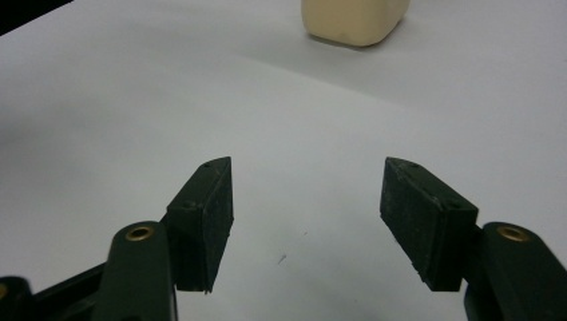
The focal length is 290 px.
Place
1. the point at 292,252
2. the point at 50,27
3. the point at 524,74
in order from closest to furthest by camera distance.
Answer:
1. the point at 292,252
2. the point at 524,74
3. the point at 50,27

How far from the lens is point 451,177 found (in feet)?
0.552

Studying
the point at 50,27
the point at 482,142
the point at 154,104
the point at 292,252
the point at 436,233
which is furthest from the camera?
the point at 50,27

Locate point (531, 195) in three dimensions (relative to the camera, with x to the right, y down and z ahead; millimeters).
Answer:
(133, 19, 153)

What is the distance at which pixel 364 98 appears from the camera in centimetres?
22.1

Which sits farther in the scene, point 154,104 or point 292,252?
point 154,104

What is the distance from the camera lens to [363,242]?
15.2cm

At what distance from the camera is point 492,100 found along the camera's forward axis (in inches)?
7.83

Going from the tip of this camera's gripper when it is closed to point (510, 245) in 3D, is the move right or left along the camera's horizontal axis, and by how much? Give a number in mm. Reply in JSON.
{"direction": "right", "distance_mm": 42}

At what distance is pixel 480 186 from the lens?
0.529ft

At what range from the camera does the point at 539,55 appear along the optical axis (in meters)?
0.220

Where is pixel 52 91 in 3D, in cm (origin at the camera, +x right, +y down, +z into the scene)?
(-23.7, -7.2, 29.8)

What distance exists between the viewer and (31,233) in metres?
0.190

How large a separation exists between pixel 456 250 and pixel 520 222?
0.107 metres

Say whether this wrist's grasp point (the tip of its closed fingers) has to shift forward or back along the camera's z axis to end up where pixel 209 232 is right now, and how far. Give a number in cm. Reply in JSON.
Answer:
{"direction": "back", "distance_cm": 3.9}

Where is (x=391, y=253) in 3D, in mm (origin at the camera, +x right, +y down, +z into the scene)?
(55, 47, 147)

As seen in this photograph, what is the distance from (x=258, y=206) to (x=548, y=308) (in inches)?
5.51

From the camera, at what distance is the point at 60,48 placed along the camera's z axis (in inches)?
14.13

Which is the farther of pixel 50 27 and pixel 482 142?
pixel 50 27

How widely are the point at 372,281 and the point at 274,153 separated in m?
0.101

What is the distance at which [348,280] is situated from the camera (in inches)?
5.59

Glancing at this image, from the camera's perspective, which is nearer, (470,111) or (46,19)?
(470,111)

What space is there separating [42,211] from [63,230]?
0.095 feet

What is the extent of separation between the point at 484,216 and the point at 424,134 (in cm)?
6.2

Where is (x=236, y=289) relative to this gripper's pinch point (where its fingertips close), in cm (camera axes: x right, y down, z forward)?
(-3.3, 5.7, 3.5)

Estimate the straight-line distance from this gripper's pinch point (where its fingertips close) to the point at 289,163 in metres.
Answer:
0.081

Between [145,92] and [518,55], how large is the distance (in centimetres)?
31.6
